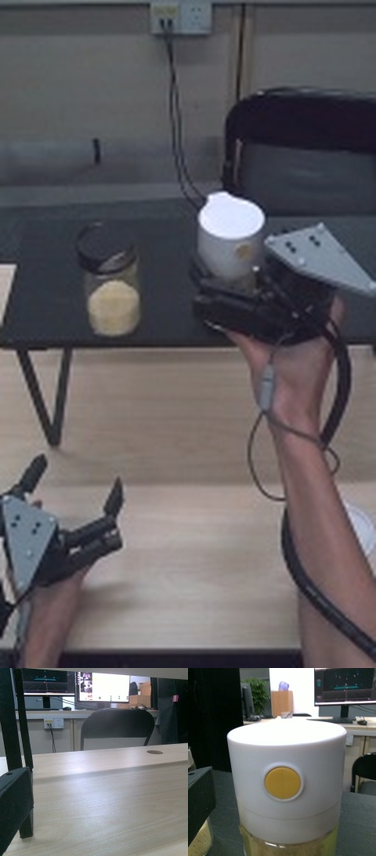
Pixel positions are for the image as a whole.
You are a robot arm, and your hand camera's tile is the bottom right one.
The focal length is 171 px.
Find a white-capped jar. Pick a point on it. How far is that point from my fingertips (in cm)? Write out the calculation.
Where the fingertips would meet: pixel (295, 771), depth ≈ 11.2 cm
White-capped jar: pixel (287, 793), depth ≈ 6.7 cm
Forward = object depth − fingertip depth = 6.7 − 11.2 = -4.5 cm
Right of the fingertips ≈ -0.7 cm
Down from the fingertips ≈ 0.6 cm
Total distance = √(forward² + right² + down²) = √((-4.5)² + (-0.7)² + 0.6²) = 4.6 cm
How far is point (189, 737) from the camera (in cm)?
141.9
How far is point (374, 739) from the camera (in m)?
1.296
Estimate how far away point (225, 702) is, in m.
1.317
